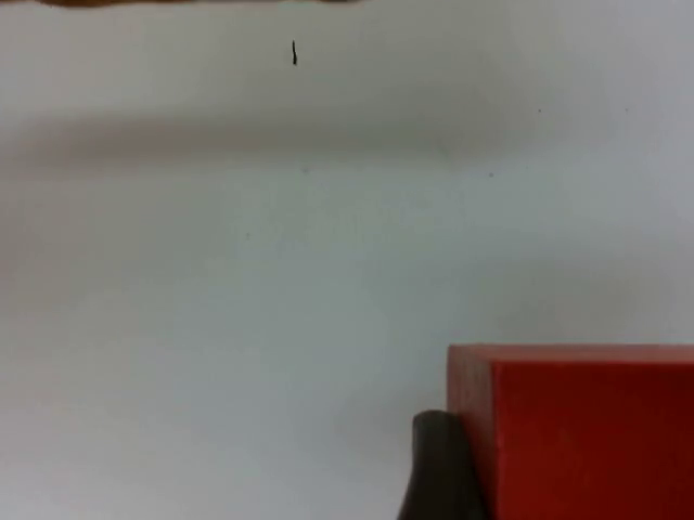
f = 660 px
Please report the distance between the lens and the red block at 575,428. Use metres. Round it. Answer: 0.09
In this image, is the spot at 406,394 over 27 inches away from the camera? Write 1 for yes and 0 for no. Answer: 0
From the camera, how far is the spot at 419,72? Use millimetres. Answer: 372
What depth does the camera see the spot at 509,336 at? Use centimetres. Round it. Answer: 35
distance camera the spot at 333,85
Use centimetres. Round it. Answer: 36
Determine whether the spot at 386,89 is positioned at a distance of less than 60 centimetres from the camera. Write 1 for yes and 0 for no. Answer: 1
